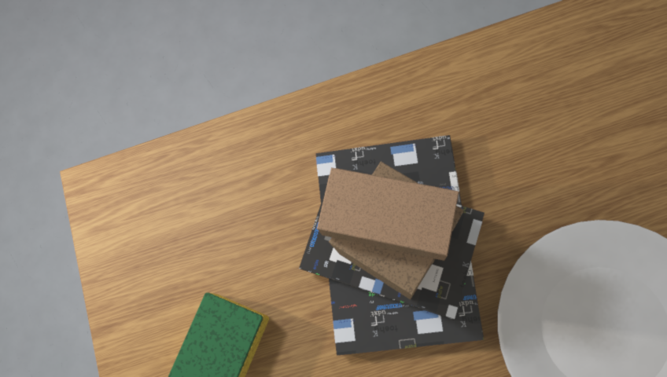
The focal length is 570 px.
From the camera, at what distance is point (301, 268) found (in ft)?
2.07

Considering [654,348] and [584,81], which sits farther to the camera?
[584,81]

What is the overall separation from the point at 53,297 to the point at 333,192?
1.26m

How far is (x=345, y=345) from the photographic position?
2.029 feet

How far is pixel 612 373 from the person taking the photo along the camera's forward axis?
59.6cm

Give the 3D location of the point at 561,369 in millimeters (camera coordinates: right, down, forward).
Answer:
(240, 191, 602)

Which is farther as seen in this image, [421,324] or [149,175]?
[149,175]

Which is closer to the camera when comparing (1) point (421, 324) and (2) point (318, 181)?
(1) point (421, 324)

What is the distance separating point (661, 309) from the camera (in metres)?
0.60

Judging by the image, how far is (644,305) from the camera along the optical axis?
608 mm

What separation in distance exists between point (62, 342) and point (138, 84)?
720 mm

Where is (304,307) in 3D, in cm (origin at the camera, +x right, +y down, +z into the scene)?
(-3.3, 13.6, 65.1)

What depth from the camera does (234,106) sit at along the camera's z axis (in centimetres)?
156.4

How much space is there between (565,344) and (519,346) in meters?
0.05

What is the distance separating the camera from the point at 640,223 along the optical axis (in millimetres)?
632

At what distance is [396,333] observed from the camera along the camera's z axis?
2.019 feet

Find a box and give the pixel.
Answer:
[388, 213]

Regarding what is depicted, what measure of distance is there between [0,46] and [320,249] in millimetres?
1519
